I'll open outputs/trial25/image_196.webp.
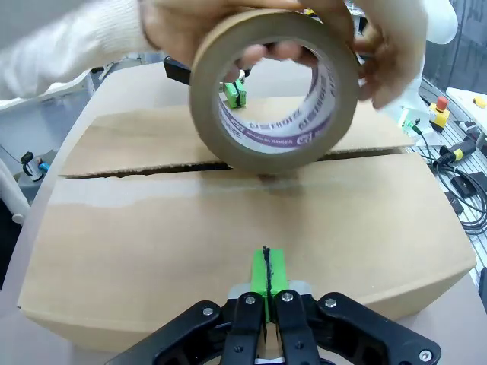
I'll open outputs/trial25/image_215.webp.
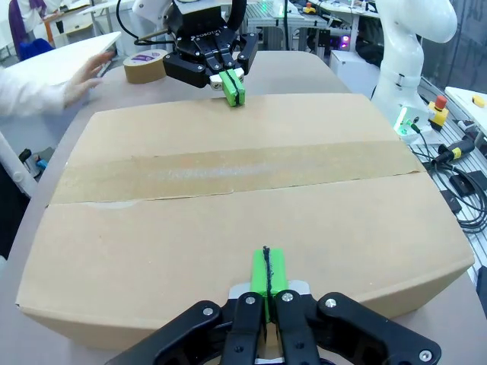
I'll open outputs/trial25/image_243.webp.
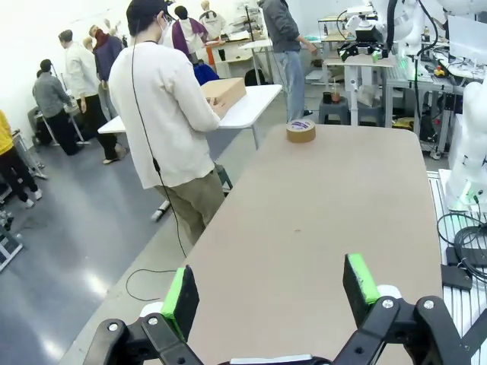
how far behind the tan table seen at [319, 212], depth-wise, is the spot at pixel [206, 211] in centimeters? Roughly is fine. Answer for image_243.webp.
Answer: 54 centimetres behind.
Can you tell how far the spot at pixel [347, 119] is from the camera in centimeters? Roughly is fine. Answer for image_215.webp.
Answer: That's 27 centimetres.
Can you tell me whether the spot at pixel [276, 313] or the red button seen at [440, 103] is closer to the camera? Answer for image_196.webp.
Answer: The spot at pixel [276, 313] is closest.
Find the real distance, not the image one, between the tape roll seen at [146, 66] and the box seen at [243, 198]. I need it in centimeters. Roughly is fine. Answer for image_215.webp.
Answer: I get 50 centimetres.
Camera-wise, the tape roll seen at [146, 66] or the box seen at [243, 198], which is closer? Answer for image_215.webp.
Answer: That would be the box.
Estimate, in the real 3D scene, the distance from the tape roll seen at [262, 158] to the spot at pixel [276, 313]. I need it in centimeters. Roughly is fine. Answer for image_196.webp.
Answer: Around 11 centimetres.
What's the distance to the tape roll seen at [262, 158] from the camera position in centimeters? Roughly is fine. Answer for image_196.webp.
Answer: Maybe 18 centimetres.
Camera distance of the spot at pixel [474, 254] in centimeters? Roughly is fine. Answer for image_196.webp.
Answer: Somewhere near 16 centimetres.
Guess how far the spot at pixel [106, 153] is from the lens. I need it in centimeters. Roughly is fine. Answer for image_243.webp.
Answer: The spot at pixel [106, 153] sits about 305 centimetres away.
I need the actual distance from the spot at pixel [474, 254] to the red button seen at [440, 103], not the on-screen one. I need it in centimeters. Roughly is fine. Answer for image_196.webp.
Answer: Best guess: 74 centimetres.
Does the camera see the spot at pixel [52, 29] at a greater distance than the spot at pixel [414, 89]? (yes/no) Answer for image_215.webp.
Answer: yes
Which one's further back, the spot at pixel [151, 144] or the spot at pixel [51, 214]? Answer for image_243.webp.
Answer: The spot at pixel [51, 214] is further.
